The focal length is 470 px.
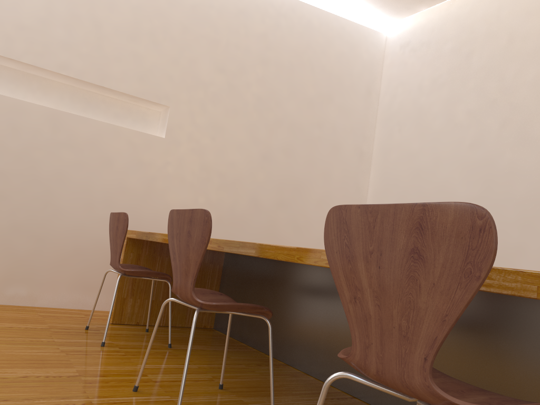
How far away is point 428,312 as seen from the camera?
0.75 meters

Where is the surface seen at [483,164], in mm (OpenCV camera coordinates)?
(1740, -307, 3805)

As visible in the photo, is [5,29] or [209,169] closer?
[5,29]

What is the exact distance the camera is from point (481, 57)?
4014 mm

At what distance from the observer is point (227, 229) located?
402 centimetres

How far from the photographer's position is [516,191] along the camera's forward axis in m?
3.53

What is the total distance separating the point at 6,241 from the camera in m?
3.14

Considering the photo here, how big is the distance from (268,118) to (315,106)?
561 millimetres

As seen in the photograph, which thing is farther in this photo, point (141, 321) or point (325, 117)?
point (325, 117)

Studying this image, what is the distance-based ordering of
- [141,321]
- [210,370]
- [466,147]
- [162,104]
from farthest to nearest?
[466,147] → [162,104] → [141,321] → [210,370]

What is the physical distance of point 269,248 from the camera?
1.57 metres

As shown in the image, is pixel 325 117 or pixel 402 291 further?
pixel 325 117

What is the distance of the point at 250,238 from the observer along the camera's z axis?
4.13 meters

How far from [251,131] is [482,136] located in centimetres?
195

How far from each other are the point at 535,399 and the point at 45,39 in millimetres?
3500

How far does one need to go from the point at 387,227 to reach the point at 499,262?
10.3ft

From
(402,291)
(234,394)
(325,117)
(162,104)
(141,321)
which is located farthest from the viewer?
(325,117)

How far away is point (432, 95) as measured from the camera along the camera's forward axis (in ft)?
14.4

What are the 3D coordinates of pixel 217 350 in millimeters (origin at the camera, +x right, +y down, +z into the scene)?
(-300, 844, 2670)

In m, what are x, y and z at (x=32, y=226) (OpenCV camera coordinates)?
(-1.63, 0.17, 3.22)

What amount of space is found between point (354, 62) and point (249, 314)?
377 centimetres

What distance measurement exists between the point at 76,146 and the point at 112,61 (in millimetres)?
703

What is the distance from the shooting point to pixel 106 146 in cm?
350
